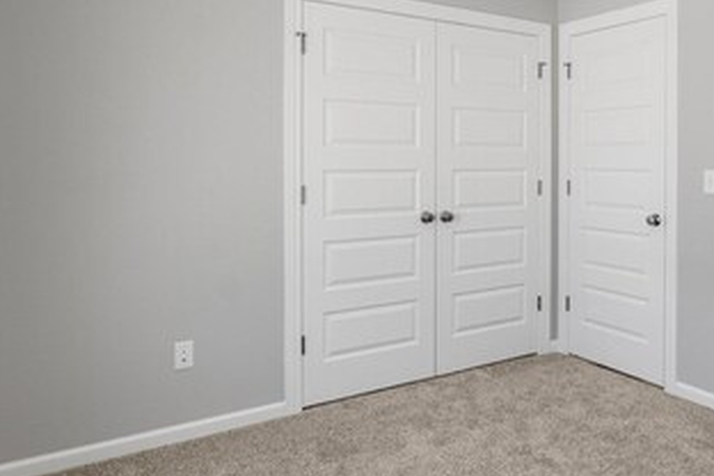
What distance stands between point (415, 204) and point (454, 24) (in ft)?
3.53

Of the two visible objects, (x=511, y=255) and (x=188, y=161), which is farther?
(x=511, y=255)

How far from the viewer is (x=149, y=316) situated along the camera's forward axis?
3154mm

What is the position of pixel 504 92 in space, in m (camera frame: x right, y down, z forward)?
(0.90, -0.89, 3.79)

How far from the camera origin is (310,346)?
11.4ft

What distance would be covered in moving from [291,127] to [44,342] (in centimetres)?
135

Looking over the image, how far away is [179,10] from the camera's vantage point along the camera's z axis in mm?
3057

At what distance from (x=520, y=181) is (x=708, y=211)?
1.20 metres

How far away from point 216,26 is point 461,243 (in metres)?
1.75

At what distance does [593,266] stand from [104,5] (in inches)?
113

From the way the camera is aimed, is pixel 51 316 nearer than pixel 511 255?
Yes

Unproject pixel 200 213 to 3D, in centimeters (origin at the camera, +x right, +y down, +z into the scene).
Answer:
(-67, -13, 318)

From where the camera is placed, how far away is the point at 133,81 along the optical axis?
3.02 metres

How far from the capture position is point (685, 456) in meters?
2.59

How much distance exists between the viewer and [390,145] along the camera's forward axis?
3550mm

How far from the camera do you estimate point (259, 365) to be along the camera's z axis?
339cm

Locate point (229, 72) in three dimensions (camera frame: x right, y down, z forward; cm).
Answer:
(-56, -79, 317)

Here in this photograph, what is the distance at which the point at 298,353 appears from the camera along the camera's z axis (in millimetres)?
3450

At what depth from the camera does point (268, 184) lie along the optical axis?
331cm

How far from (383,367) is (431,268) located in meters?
0.59
